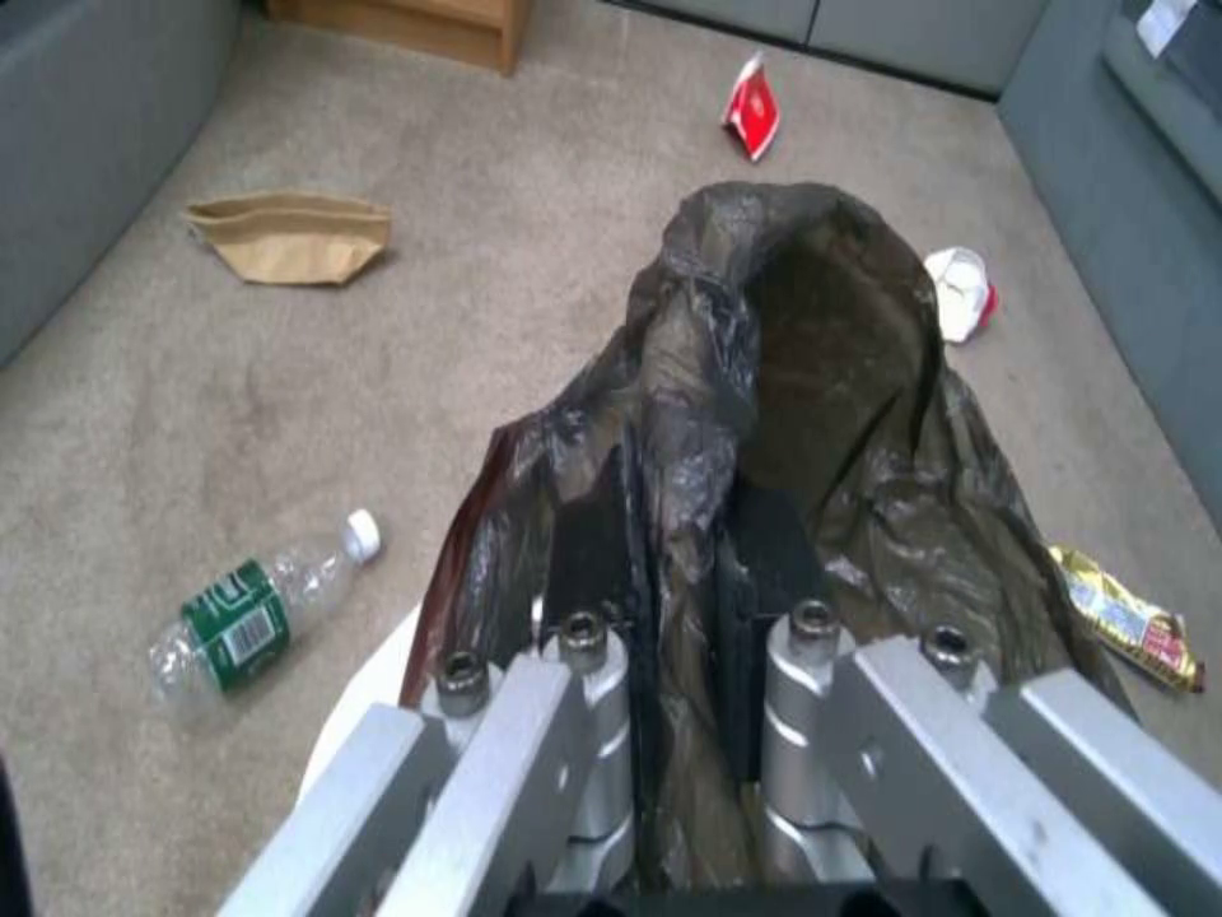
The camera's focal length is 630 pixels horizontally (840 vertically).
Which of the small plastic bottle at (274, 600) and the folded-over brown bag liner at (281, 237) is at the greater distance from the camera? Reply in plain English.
When the small plastic bottle at (274, 600) and the folded-over brown bag liner at (281, 237) are compared by camera distance, the farther is the folded-over brown bag liner.

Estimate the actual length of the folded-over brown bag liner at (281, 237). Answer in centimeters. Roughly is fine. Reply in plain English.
Measured along its longest side, the folded-over brown bag liner at (281, 237) is about 20 centimeters.

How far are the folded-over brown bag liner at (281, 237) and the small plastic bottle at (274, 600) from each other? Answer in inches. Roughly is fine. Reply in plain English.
In the real scene, the folded-over brown bag liner at (281, 237) and the small plastic bottle at (274, 600) are separated by 15 inches, point to point.

